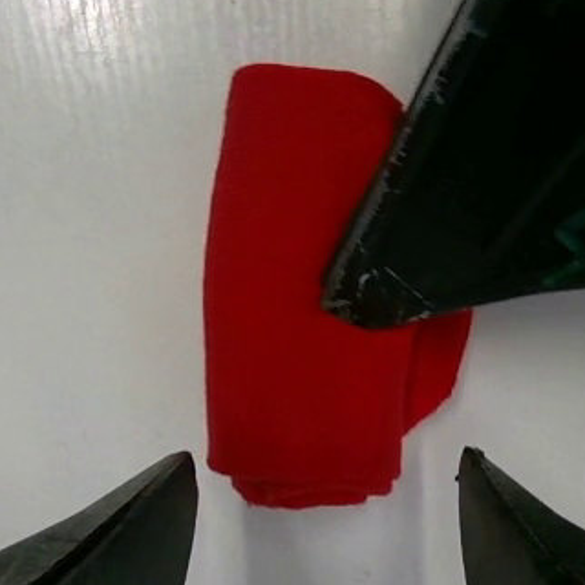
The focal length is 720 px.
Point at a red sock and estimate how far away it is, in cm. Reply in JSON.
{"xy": [317, 397], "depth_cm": 15.6}
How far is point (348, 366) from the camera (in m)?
0.156
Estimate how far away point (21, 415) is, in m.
0.183
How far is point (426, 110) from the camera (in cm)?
11.3
